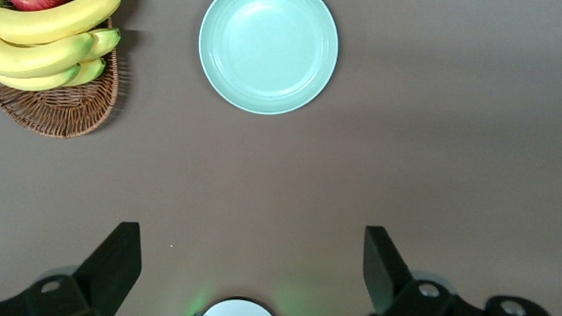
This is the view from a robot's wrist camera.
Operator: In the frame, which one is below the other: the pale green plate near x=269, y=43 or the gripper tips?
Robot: In the frame, the gripper tips are below the pale green plate near x=269, y=43.
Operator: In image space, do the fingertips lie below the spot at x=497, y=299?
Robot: No.
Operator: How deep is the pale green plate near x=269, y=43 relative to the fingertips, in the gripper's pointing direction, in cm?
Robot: About 41.0 centimeters along the axis.
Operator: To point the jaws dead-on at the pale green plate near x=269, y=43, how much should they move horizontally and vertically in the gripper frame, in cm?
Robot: Move the gripper 0.1 centimeters left and 11.5 centimeters up.
